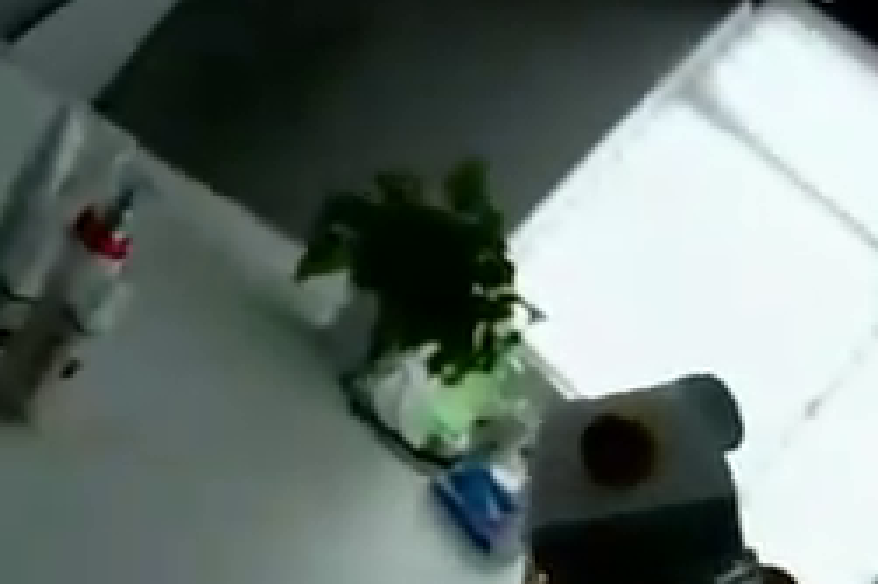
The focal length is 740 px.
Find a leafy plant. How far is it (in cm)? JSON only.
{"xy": [428, 257], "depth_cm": 115.5}
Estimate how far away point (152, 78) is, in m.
3.149
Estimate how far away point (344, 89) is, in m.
2.976
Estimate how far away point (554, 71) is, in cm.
281.7
